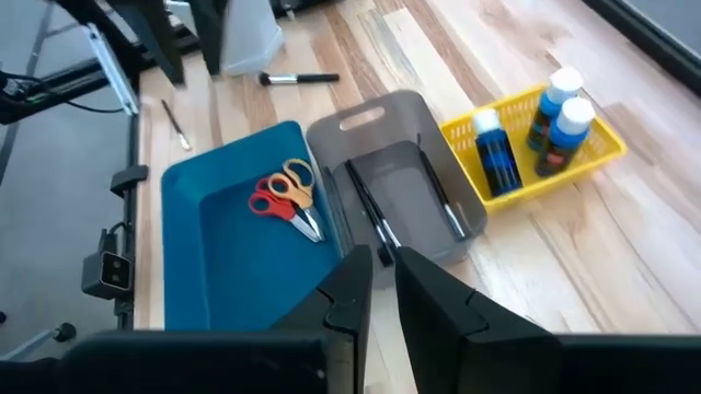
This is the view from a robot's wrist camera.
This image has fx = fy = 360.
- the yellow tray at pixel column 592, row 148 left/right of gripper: right
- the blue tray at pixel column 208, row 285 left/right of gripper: left
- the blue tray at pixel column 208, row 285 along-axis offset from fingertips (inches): 10.6
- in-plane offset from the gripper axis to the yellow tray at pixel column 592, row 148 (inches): right by 9.8, down by 1.0
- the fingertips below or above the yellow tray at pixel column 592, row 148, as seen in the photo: below
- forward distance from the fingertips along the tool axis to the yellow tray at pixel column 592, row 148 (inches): 11.0
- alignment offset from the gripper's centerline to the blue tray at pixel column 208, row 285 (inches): left by 7.2, down by 7.6
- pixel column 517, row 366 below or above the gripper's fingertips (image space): below
